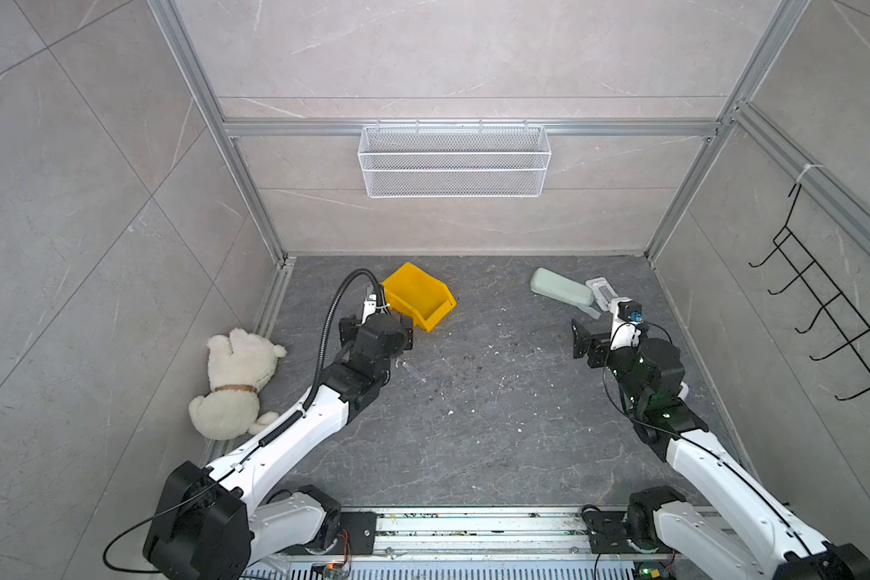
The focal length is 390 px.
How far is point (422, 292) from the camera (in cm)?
111.1
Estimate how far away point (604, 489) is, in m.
0.808
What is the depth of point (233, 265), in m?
1.022
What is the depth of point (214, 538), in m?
0.390
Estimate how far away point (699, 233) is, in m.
1.064
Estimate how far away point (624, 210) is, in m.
1.157
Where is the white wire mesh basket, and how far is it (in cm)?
(388, 168), 95.8 cm
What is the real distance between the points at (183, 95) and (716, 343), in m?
1.384
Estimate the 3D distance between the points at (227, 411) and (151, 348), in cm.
19.6
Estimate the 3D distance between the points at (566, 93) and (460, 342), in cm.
65.2
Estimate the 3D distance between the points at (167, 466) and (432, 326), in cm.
62.7
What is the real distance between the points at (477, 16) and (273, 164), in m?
0.610
